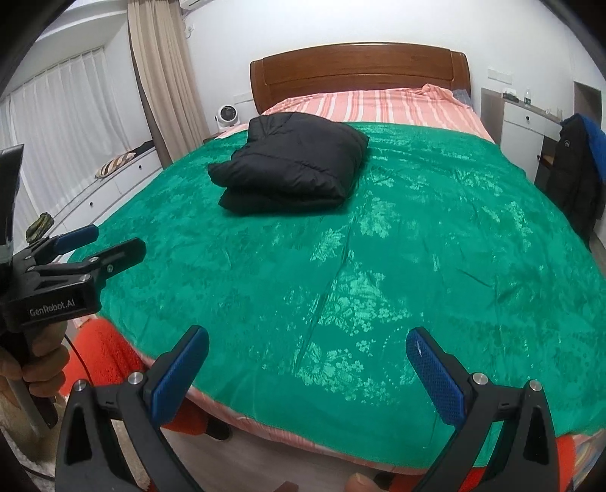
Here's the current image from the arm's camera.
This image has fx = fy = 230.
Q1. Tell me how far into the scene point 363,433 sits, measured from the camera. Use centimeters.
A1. 15.4 cm

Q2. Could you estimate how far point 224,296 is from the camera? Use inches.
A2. 11.7 in

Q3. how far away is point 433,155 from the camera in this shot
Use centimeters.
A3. 54.9 cm

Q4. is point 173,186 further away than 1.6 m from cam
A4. nope

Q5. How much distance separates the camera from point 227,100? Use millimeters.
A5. 1857 mm

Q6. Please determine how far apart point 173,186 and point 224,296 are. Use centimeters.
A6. 61.4 cm

